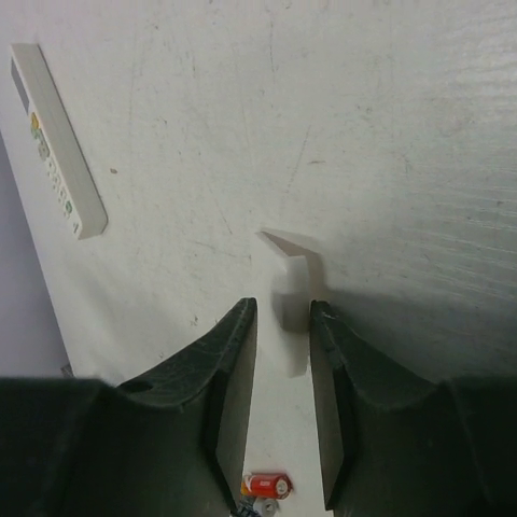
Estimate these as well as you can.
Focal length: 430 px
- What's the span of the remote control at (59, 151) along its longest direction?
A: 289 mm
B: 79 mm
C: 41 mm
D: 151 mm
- D
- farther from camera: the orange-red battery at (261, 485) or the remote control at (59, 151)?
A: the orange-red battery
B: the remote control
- B
